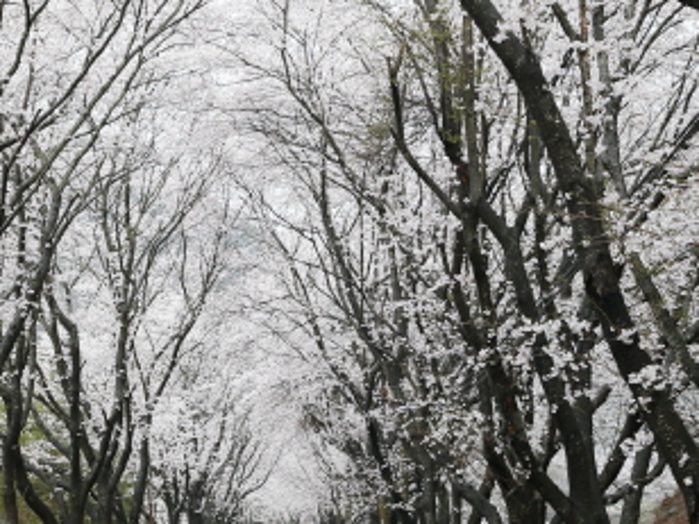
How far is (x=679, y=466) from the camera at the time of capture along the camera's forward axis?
9980mm

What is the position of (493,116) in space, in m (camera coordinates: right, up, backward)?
(1.62, 1.63, -14.80)

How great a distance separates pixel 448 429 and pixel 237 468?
4652 centimetres

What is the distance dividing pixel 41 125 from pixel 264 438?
59.9m

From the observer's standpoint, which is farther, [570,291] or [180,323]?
[180,323]

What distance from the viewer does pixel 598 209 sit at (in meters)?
10.5

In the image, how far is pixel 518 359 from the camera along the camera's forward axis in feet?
47.5

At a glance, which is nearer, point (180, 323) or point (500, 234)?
point (500, 234)

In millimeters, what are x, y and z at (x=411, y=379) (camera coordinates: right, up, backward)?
(1058, -2030, -21999)

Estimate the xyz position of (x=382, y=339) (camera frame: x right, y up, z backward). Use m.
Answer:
(0.57, -1.37, -22.65)

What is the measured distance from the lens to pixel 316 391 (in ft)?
122

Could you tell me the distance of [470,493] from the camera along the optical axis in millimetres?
19704

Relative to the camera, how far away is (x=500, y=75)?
49.2ft

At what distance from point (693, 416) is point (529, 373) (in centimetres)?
265

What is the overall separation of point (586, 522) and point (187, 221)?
16.8 meters

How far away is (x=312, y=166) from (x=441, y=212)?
2252 millimetres

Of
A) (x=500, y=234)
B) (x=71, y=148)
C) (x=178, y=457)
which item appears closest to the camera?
(x=500, y=234)

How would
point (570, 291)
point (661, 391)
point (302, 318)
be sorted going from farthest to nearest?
point (302, 318), point (570, 291), point (661, 391)

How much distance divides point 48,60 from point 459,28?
6809 millimetres

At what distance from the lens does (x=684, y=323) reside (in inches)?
577

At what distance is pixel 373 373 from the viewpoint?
85.9 feet

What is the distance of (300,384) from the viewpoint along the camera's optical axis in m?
39.2

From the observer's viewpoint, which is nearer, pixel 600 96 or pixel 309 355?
pixel 600 96
